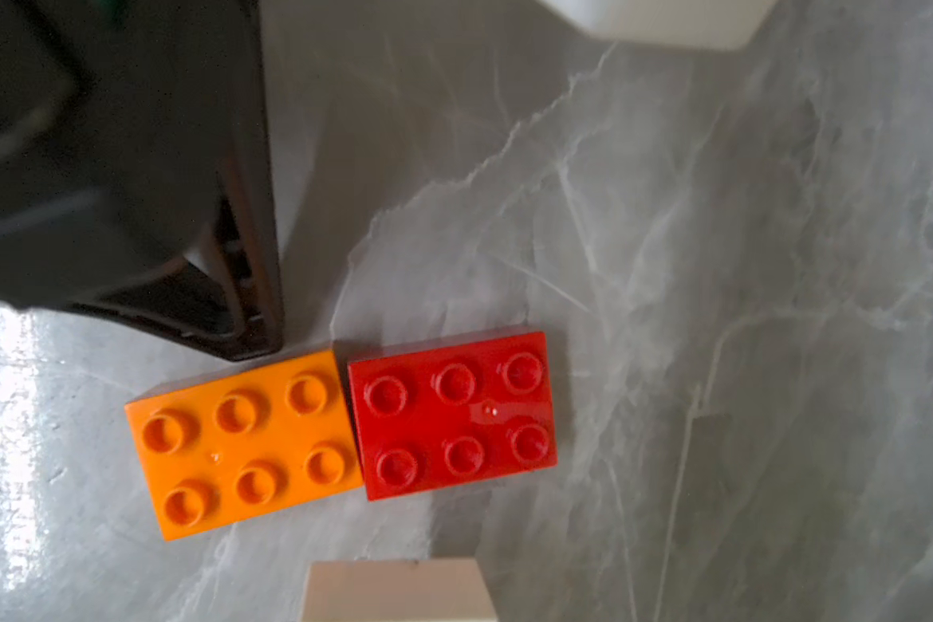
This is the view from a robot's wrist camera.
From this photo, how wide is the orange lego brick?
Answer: About 3.0 centimetres, judging by the image.
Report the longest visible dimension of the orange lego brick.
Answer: Approximately 4.7 centimetres.
